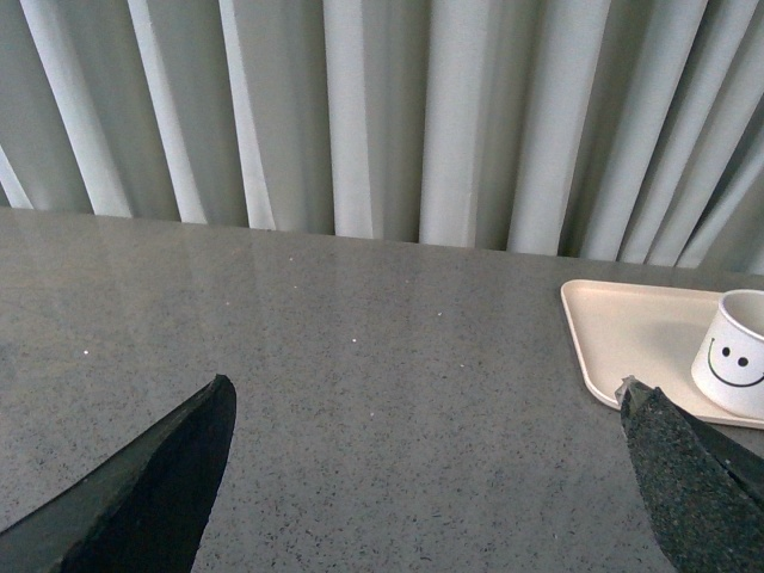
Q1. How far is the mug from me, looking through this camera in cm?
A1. 41.1 cm.

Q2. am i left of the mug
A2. Yes.

